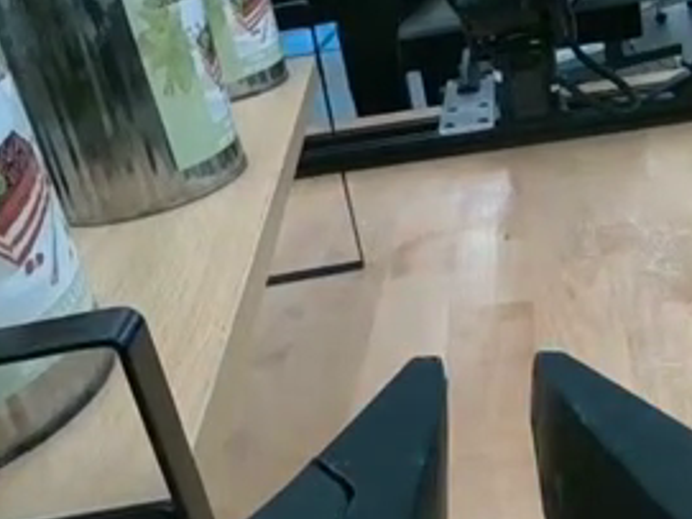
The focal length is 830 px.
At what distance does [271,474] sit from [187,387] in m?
0.217

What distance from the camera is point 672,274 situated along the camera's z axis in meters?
0.461

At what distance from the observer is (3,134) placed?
163mm

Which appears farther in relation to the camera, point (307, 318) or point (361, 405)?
point (307, 318)

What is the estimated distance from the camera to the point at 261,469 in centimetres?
38.6

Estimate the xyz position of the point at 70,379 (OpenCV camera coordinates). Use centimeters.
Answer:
(-5.7, 2.5, 17.6)

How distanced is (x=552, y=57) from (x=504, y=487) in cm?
47.3

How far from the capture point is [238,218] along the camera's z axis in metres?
0.266

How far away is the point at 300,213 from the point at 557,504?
60.1 cm

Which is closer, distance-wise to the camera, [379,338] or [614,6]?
[379,338]

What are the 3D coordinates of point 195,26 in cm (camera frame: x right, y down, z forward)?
(-5.2, -8.1, 29.1)

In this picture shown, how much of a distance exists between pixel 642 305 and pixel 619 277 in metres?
0.038

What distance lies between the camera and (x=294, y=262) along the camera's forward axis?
59.9 centimetres

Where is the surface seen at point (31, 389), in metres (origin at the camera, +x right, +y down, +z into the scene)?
(-0.061, 0.025, 0.167)

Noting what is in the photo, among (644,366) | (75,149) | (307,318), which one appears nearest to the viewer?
(75,149)

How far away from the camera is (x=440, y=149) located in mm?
742

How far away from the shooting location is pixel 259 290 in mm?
237

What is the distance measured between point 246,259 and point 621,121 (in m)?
0.550

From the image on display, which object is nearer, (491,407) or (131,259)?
(131,259)

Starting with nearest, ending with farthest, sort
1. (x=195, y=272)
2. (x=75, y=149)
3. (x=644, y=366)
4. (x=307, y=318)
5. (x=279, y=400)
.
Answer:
(x=195, y=272) < (x=75, y=149) < (x=644, y=366) < (x=279, y=400) < (x=307, y=318)

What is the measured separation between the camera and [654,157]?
63.1cm

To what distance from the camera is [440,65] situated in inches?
40.79

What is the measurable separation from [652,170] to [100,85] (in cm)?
46.2
